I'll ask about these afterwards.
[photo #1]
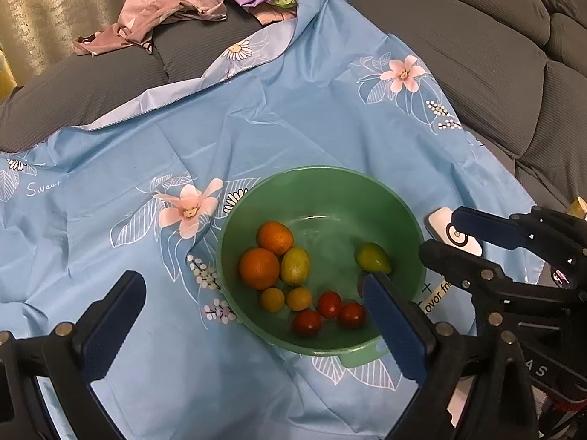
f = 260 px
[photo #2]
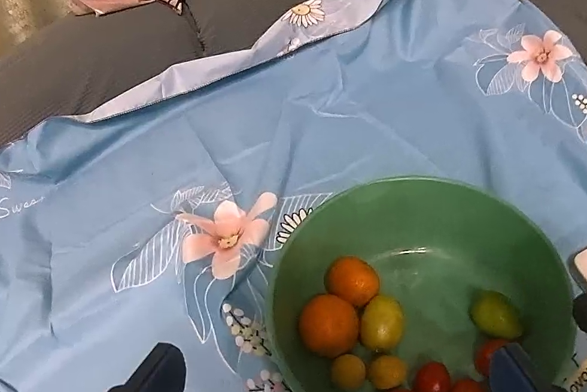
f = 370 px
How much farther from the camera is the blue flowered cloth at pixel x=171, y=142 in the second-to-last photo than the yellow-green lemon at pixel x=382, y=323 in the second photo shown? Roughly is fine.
0.20 m
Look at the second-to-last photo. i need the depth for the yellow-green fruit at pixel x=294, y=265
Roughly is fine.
Around 0.27 m
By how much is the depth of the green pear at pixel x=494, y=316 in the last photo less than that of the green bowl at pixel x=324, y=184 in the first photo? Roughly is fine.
0.05 m
